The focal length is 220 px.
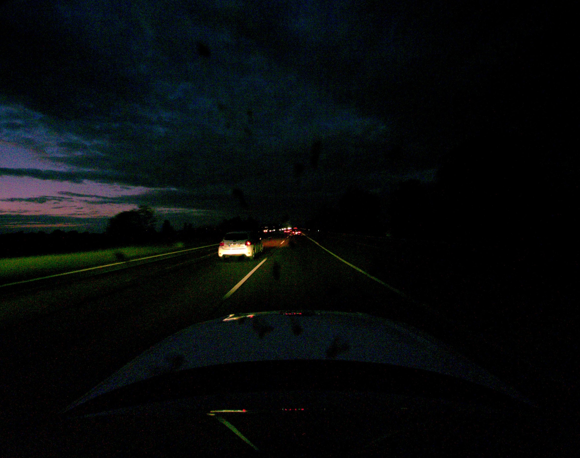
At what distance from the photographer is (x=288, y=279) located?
21.5 feet

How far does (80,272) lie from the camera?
8.37 m

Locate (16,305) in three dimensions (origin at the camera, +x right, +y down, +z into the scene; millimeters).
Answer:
(-4641, 1283, 3625)

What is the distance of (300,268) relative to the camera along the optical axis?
8.38m

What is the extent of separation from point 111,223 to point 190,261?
44345 mm

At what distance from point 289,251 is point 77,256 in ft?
35.1

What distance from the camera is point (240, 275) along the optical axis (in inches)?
282

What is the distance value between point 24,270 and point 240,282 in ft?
26.3

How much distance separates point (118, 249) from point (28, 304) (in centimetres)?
961

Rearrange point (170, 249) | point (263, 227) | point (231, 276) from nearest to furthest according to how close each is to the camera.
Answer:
point (231, 276) < point (170, 249) < point (263, 227)

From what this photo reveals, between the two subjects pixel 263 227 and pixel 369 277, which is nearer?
pixel 369 277

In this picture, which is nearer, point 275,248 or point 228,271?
point 228,271

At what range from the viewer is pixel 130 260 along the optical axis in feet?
37.9

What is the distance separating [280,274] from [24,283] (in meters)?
7.84

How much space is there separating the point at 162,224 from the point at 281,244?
46531 mm

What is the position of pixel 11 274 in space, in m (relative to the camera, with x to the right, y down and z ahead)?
(-9.44, 1.52, 7.24)

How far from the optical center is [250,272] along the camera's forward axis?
25.4ft

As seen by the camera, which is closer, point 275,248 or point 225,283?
point 225,283

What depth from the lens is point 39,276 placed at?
25.5 ft

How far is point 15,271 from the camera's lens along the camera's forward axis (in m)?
7.40

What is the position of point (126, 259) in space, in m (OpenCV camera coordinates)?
(-9.16, 1.75, 11.90)

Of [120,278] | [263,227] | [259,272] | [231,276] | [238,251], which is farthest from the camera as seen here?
[263,227]

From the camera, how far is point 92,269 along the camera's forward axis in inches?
359
